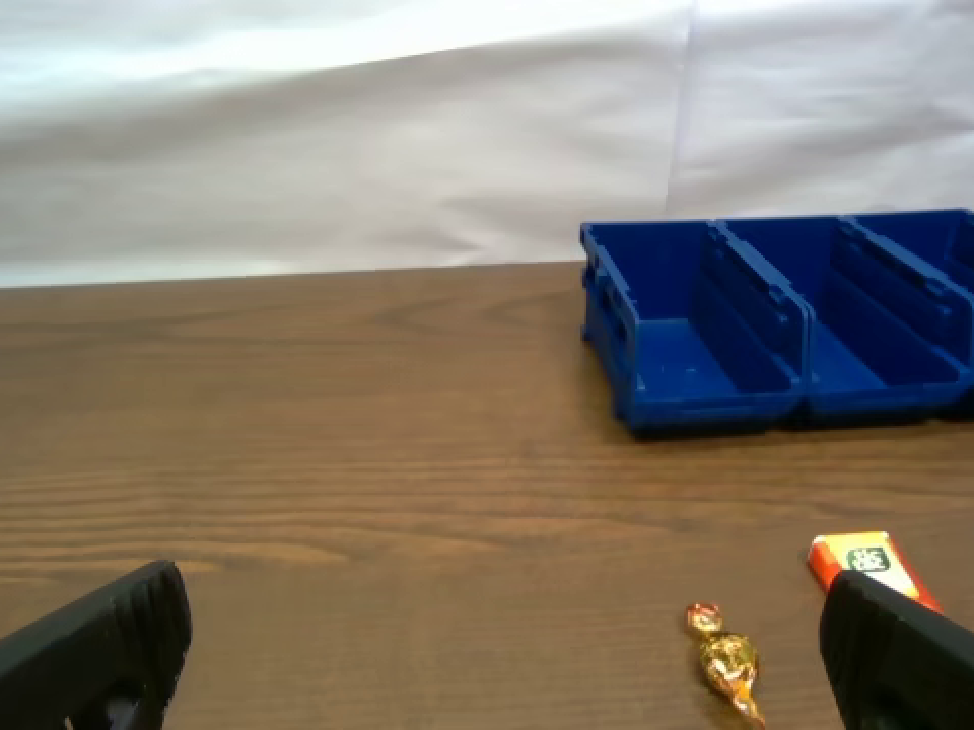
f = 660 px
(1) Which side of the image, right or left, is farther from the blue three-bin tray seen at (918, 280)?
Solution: Left
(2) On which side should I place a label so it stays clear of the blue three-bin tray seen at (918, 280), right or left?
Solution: Left
